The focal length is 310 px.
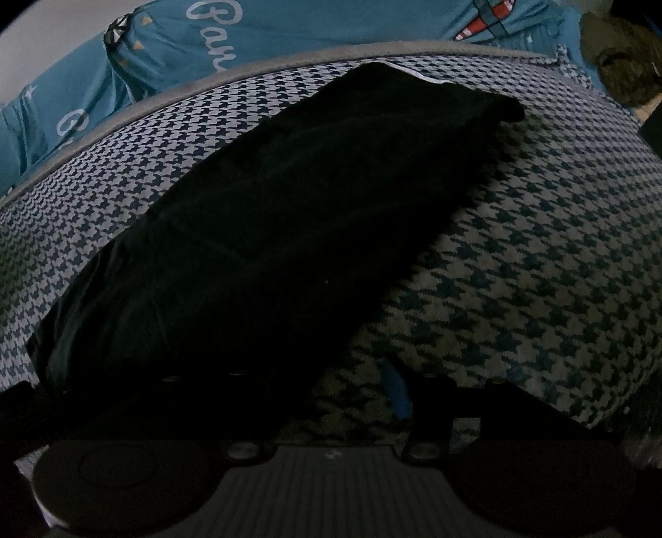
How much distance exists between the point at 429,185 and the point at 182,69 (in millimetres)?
404

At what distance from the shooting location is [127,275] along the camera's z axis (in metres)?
0.21

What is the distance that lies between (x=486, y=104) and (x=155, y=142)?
364mm

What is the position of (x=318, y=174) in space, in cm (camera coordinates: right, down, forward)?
(-1.0, -8.1, 21.1)

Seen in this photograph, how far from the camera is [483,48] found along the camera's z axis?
37.6 cm

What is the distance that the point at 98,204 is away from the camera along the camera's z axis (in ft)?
0.89

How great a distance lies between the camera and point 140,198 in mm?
265

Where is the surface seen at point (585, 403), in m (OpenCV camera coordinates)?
(0.167, 0.074, 0.148)

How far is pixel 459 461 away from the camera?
5.2 centimetres

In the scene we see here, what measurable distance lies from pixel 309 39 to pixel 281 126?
0.25 meters

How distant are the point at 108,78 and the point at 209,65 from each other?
0.559 ft

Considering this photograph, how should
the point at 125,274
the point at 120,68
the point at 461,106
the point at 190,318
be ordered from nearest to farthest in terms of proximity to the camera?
the point at 190,318 < the point at 125,274 < the point at 461,106 < the point at 120,68

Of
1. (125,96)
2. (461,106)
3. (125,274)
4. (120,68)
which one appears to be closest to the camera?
(125,274)

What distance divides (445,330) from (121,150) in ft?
1.38

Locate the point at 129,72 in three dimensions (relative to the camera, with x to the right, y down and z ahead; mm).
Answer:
(-303, -326, 306)

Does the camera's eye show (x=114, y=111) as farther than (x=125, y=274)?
Yes

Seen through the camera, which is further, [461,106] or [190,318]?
[461,106]

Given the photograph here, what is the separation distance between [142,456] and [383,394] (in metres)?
0.13

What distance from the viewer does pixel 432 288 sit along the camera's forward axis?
0.625 ft

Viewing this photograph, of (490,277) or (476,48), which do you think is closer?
(490,277)

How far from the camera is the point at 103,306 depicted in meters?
0.20

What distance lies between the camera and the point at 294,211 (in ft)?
0.66

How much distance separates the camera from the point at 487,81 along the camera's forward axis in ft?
1.05
